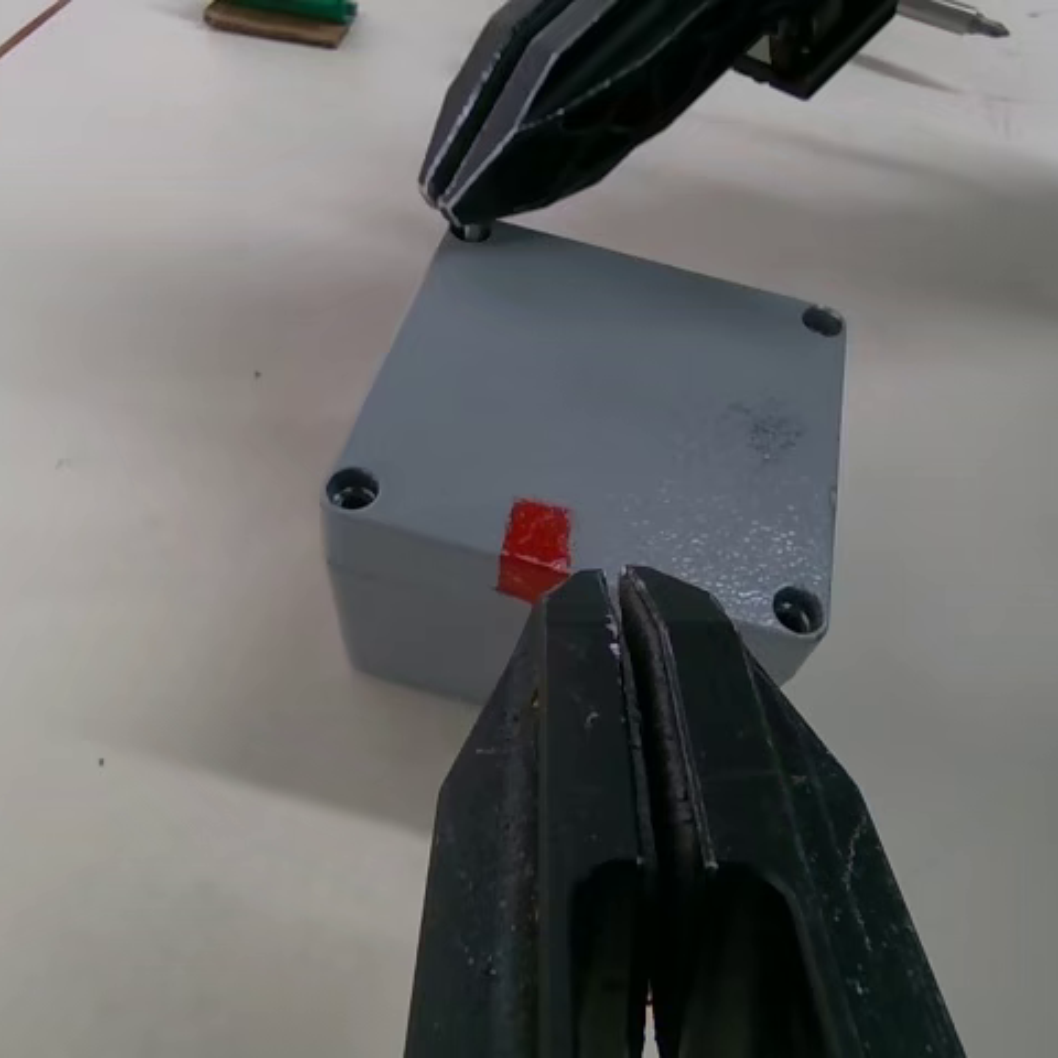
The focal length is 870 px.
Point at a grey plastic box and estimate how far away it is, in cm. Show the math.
Location: (655, 402)
Endpoints: (345, 454), (836, 483)
Apparent size = √((836 - 345)² + (483 - 454)²) = 492 px
Physical size ≈ 7.3 cm
Depth = focal length × physical size / apparent size = 870 × 7.3 / 492 = 12.9 cm
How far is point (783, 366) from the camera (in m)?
0.145
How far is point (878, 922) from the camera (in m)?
0.056
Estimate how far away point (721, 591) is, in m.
0.118
